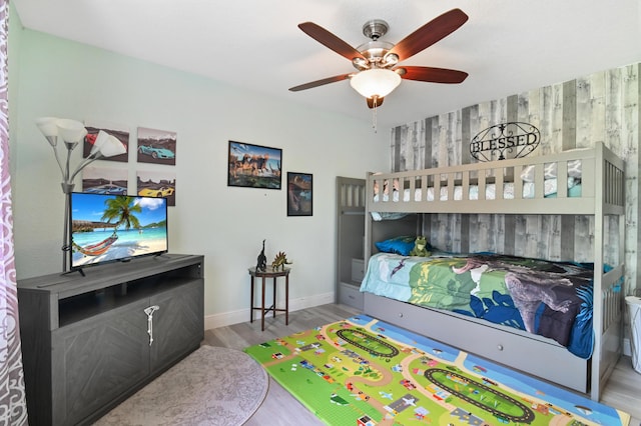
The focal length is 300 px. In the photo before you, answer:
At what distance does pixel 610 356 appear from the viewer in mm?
2252

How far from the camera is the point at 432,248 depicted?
375 cm

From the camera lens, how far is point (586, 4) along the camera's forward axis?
72.6 inches

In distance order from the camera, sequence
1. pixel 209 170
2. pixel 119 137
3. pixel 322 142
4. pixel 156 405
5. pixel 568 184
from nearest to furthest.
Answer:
1. pixel 156 405
2. pixel 568 184
3. pixel 119 137
4. pixel 209 170
5. pixel 322 142

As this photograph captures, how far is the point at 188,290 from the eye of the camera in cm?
241

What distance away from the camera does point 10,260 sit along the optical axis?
127cm

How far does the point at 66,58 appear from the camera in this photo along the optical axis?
2307 millimetres

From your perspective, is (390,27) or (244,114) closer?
(390,27)

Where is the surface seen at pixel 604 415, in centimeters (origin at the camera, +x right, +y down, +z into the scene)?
(169, 121, 178)

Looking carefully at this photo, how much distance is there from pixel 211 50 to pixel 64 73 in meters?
1.12

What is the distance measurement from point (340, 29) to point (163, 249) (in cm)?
214

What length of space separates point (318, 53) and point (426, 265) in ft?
6.96

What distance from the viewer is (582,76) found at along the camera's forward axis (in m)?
2.85

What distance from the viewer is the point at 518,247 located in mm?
3307

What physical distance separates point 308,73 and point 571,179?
7.45 ft

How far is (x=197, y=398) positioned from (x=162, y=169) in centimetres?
190

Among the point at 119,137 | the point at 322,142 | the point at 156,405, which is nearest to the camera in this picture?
the point at 156,405

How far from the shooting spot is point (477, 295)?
8.10ft

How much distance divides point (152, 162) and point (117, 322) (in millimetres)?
1443

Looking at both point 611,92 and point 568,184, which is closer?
point 568,184

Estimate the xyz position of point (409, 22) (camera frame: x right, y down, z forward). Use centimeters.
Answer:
(60, -130, 203)

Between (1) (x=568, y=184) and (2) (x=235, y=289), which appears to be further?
(2) (x=235, y=289)

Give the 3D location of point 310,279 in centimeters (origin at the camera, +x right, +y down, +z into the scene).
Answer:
(-12, 84, 377)
